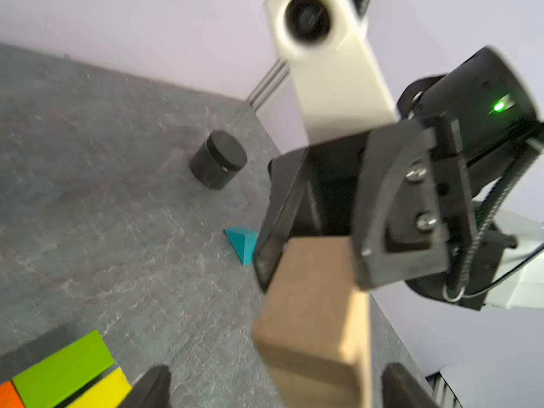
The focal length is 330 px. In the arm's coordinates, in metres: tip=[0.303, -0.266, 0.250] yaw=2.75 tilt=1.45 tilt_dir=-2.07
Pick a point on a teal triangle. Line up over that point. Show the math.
Teal triangle: pixel (242, 244)
Where the gripper would land: (270, 383)
Gap right in the image ≈ 0.120 m, after correcting for the viewing angle (in raw pixels, the point is left of the landing spot)
Gap up in the image ≈ 0.295 m
Image right, in the arm's axes = (cos(yaw), sin(yaw)) = (cos(2.75), sin(2.75)) = (-0.924, 0.382)
Image up, in the arm's axes = (-sin(yaw), cos(yaw)) = (-0.382, -0.924)
Move = gap right × image right + gap up × image up = 0.120 × (-0.924, 0.382) + 0.295 × (-0.382, -0.924) = (-0.224, -0.227) m
Target = tip + move = (0.303, -0.266) + (-0.224, -0.227) = (0.079, -0.493) m
Length of the move = √((-0.224)² + (-0.227)²) = 0.319 m
Already lined up (within 0.02 m)? 0.319 ≥ 0.02, so no
